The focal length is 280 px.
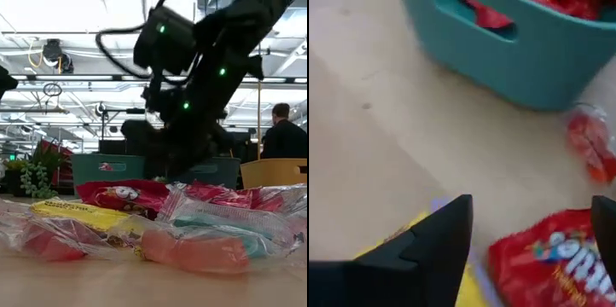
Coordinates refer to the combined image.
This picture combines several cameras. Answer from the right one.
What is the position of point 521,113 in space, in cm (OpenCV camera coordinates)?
(3.8, -2.5, 17.3)

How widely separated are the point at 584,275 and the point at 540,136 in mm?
84

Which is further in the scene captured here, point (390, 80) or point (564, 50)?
point (390, 80)

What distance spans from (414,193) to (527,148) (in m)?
0.069

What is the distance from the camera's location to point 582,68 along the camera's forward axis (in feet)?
0.405

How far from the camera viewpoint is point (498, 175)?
0.155 metres

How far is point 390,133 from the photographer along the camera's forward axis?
0.167 metres

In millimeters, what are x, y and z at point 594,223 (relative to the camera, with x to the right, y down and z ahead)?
(49, 26, 95)

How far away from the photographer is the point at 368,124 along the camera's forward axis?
170mm

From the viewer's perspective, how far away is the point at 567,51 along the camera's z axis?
0.378 ft

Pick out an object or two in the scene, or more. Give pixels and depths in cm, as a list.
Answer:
- red packet [561,254]: 11.9 cm

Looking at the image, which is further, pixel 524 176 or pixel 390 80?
pixel 390 80

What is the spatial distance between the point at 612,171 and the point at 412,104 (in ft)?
0.421

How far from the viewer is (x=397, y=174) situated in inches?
6.13

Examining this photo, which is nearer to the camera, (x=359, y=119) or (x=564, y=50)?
(x=564, y=50)

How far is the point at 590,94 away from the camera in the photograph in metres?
0.181

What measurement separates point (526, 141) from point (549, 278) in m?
0.080

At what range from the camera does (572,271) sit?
11.5 centimetres
